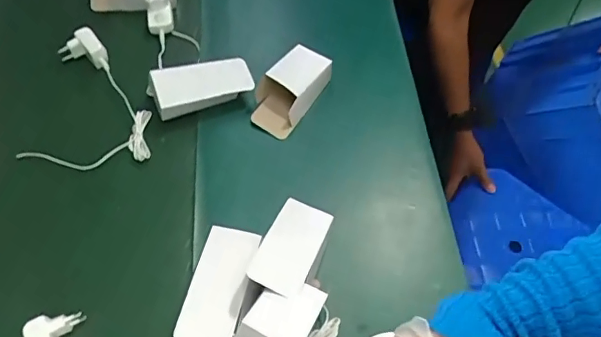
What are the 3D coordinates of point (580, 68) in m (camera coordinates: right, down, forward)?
(0.588, -0.210, 1.082)

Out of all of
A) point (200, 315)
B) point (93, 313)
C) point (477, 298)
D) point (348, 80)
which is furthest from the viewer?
point (348, 80)

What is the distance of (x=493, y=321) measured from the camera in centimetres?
39.6

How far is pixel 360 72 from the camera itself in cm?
86.2

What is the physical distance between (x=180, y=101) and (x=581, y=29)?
1043 millimetres

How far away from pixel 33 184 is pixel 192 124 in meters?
0.232

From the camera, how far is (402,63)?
2.979 feet

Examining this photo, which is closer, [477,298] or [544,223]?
[477,298]

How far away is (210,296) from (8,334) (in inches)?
8.90

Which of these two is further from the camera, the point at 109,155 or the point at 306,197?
the point at 306,197

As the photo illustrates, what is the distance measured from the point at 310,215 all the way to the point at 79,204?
0.313 m

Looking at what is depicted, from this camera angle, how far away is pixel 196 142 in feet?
2.438

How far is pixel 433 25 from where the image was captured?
1062 millimetres

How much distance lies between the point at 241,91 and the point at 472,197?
535mm

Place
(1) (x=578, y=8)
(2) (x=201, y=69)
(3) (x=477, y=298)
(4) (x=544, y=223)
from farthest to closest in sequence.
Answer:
(1) (x=578, y=8)
(4) (x=544, y=223)
(2) (x=201, y=69)
(3) (x=477, y=298)

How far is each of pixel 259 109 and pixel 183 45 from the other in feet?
0.677

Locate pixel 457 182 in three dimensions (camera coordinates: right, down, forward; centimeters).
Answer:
(31.4, 2.8, 103.2)

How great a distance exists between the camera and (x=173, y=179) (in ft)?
2.371

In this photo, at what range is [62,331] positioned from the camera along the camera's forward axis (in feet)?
1.891

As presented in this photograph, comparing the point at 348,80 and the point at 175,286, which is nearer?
the point at 175,286

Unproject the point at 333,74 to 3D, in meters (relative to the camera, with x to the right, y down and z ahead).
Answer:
(0.053, -0.152, 0.825)

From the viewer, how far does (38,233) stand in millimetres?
671

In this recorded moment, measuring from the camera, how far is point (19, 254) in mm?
663
